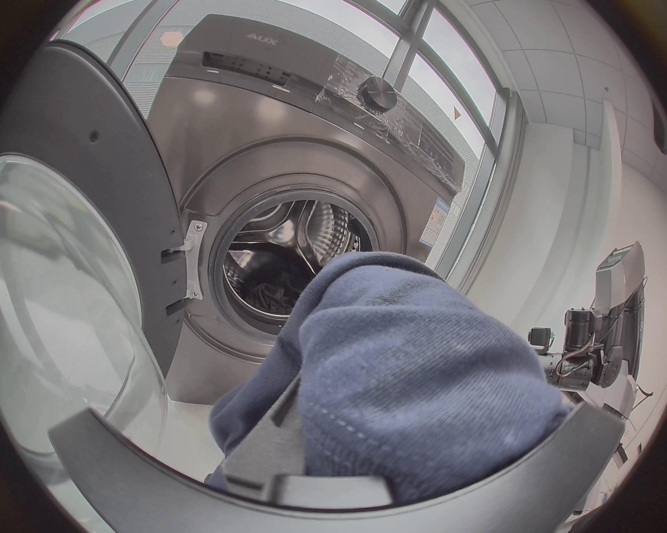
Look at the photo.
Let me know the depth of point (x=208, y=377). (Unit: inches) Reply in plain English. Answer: In camera coordinates, point (x=208, y=377) has a depth of 12.9 inches.
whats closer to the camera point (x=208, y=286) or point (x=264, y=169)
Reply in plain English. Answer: Looking at point (x=208, y=286) and point (x=264, y=169), the camera sits closer to point (x=264, y=169).
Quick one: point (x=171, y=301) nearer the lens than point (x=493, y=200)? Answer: yep
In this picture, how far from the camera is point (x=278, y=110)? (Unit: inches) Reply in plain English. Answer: The camera depth at point (x=278, y=110) is 7.1 inches.
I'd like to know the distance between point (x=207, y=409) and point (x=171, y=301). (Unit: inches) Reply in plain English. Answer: A string stretched from point (x=207, y=409) to point (x=171, y=301) would measure 17.2 inches.
